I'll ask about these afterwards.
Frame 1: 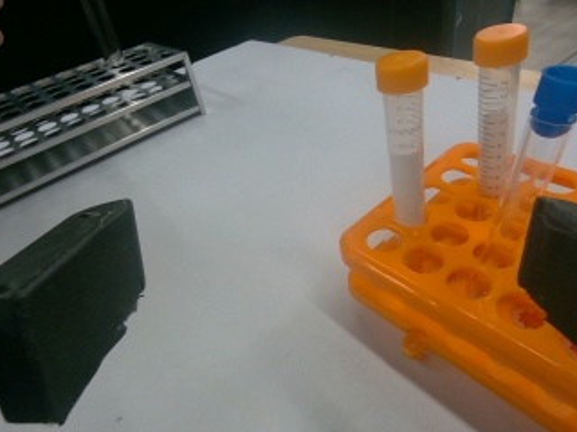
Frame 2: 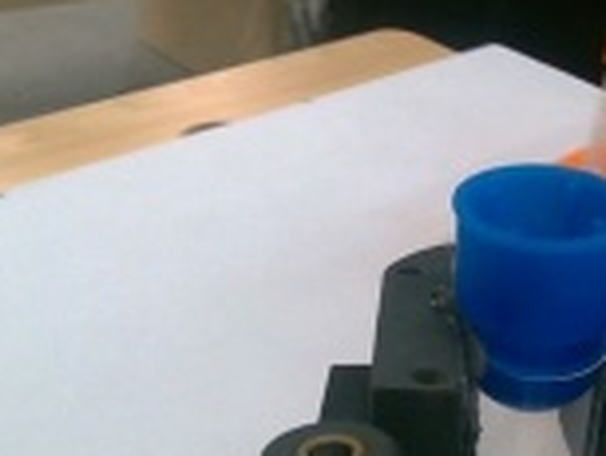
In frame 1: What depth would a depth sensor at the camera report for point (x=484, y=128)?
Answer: The depth is 18.3 cm.
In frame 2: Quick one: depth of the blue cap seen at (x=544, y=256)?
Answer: It's roughly 8.2 cm from the lens.
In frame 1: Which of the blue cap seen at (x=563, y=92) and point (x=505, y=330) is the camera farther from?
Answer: Point (x=505, y=330), it's more distant.
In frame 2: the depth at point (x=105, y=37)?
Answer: It's about 234.6 cm away.
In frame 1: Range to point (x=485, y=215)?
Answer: 19.7 cm, roughly.
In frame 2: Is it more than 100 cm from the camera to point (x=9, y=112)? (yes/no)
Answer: yes
